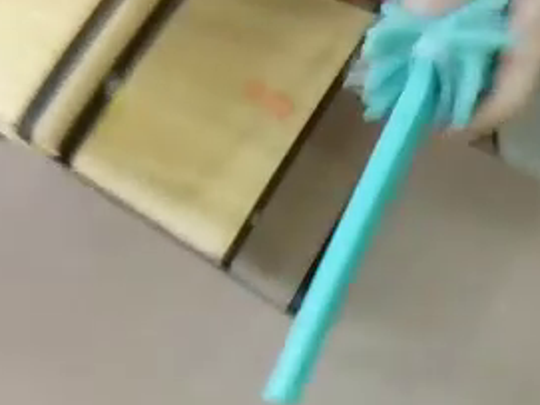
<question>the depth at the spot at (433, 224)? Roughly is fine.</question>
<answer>Roughly 59 cm.</answer>
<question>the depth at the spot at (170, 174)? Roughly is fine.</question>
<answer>Roughly 50 cm.</answer>
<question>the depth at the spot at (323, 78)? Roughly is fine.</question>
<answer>Roughly 48 cm.</answer>
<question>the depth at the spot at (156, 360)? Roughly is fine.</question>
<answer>Roughly 65 cm.</answer>
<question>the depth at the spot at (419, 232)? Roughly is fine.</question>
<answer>Roughly 59 cm.</answer>
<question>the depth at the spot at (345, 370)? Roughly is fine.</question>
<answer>Roughly 58 cm.</answer>
